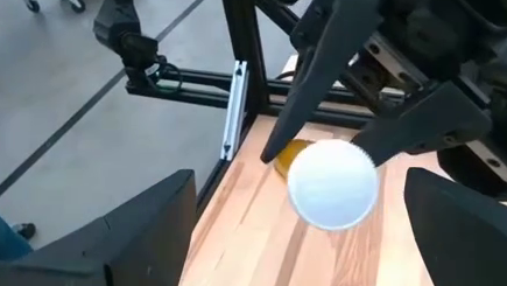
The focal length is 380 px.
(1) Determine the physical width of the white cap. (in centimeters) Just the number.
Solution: 2.7
